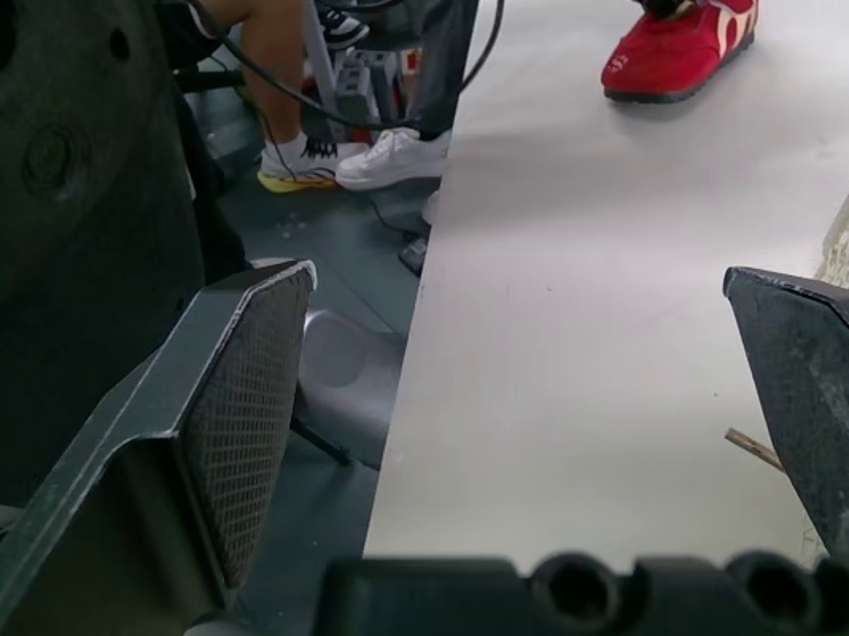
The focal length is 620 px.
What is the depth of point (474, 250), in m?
0.384
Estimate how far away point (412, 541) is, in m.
0.280
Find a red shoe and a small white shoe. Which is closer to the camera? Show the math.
Red shoe: pixel (663, 61), depth: about 44.0 cm
Small white shoe: pixel (380, 169), depth: about 137.7 cm
Depths: 44.0 < 137.7
Closer: red shoe
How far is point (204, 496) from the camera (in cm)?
6.4
